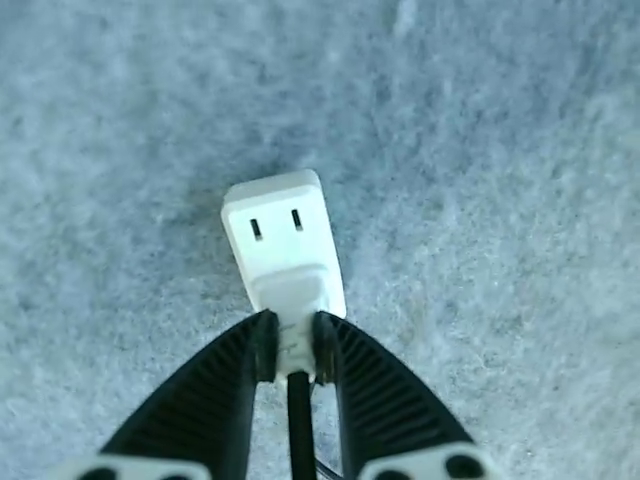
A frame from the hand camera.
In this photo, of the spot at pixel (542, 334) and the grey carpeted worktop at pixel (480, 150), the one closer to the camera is the grey carpeted worktop at pixel (480, 150).
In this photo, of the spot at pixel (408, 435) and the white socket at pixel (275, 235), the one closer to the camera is the spot at pixel (408, 435).
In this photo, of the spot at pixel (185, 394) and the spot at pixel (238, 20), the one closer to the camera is the spot at pixel (185, 394).
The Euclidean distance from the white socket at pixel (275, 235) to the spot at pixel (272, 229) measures 0.2 cm.
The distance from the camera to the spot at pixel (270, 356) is 11.3 cm.
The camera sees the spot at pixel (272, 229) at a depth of 12.9 cm.
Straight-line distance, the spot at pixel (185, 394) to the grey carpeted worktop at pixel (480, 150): 10.7 cm.
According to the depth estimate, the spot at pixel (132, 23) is 11.8 cm from the camera.
